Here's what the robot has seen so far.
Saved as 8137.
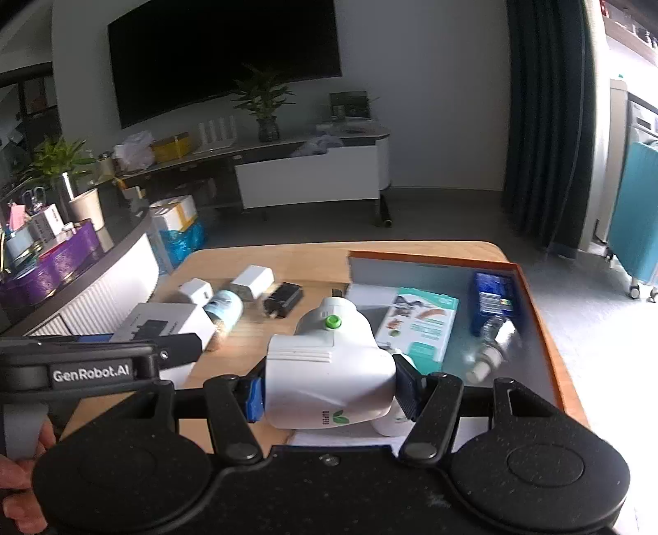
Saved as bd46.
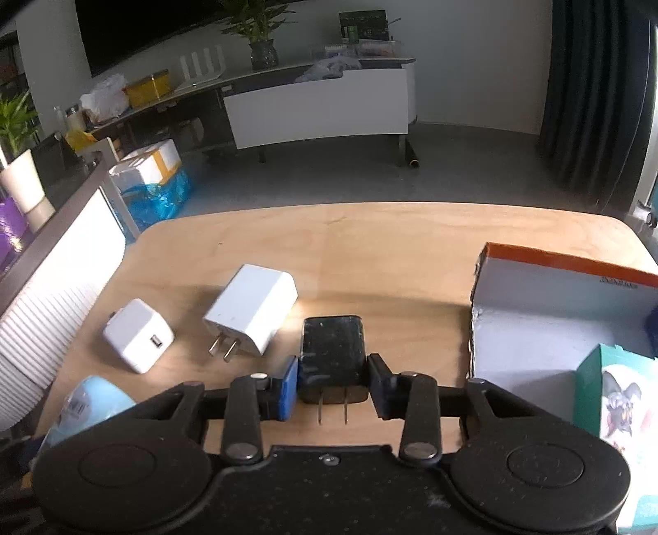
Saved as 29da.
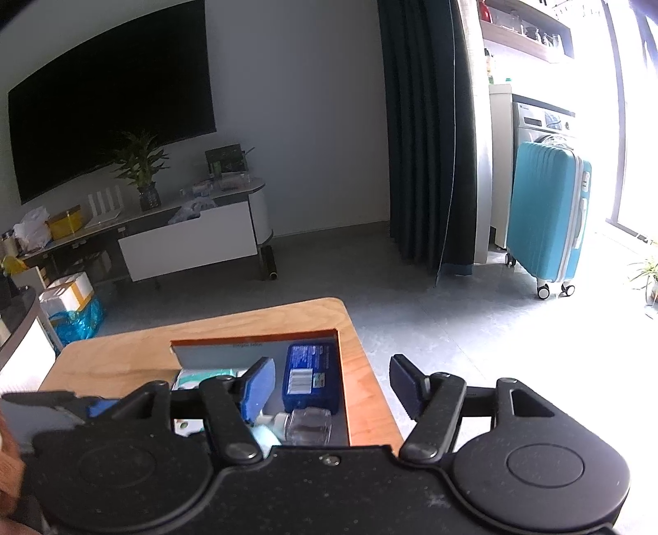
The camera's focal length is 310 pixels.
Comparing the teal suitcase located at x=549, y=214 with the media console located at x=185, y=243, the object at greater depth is the media console.
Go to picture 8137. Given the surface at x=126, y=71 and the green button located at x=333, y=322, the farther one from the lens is the surface at x=126, y=71.
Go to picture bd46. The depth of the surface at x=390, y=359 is 162 millimeters.
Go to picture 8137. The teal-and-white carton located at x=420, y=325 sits 289 millimeters from the camera.
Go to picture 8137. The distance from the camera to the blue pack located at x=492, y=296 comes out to 307 millimeters.
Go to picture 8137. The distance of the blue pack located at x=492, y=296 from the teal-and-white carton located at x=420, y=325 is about 97 millimeters.
